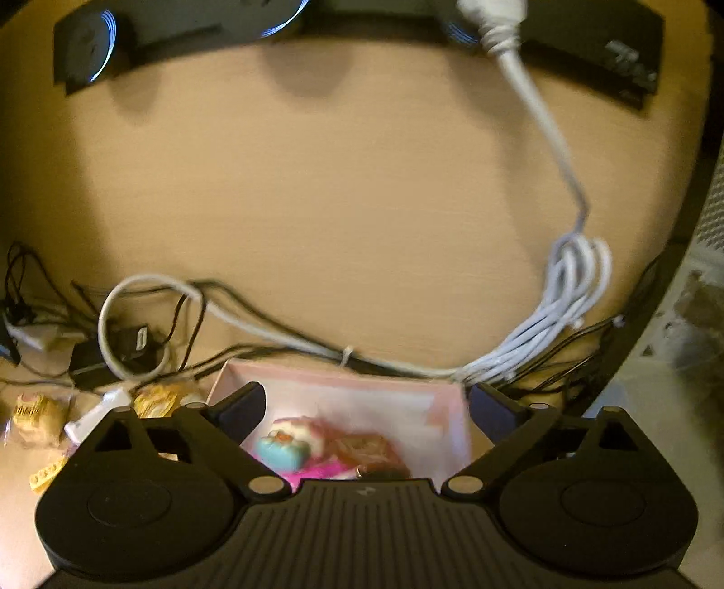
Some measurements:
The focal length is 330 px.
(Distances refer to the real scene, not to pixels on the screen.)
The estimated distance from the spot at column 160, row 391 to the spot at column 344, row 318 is 18.8 centimetres.
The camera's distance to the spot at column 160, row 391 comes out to 26.6 centimetres.
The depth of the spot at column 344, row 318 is 31.1 centimetres.
